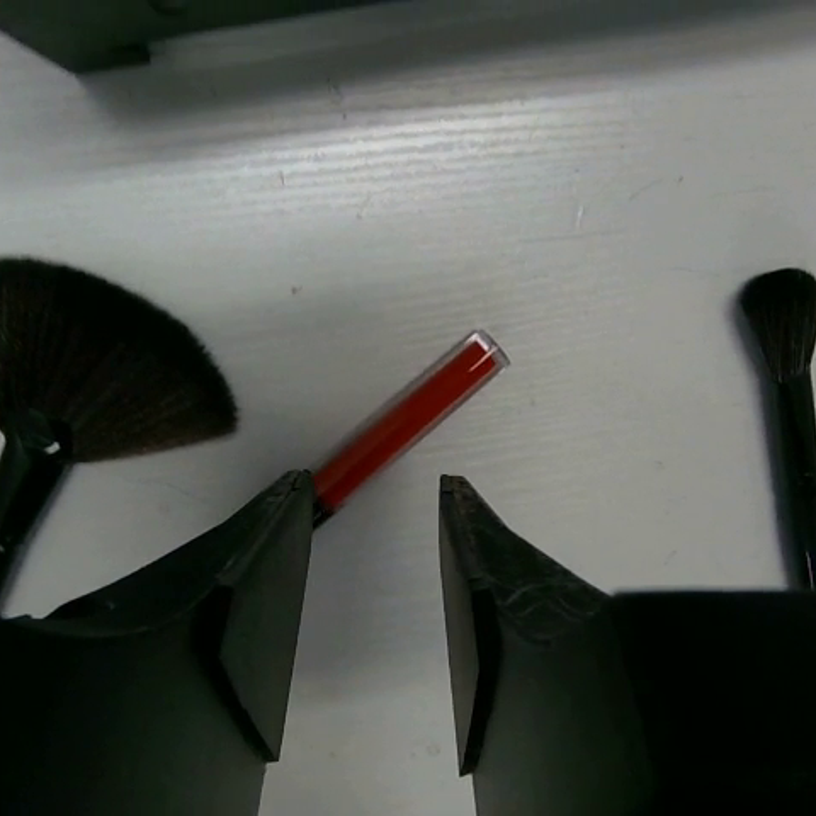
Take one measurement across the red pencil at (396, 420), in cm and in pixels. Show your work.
Real span ≈ 1.4 cm
Endpoints: (385, 407), (416, 443)
Apparent span = √((416 − 385)² + (443 − 407)²) = 48 px
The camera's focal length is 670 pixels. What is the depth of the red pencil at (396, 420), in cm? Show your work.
Distance = focal length × real span / apparent span = 670 × 1.4 / 48 = 19.5 cm
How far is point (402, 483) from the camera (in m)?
0.20
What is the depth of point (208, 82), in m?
0.17
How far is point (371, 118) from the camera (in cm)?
17.2
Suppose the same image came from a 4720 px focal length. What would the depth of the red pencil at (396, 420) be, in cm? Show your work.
Distance = focal length × real span / apparent span = 4720 × 1.4 / 48 = 137.7 cm
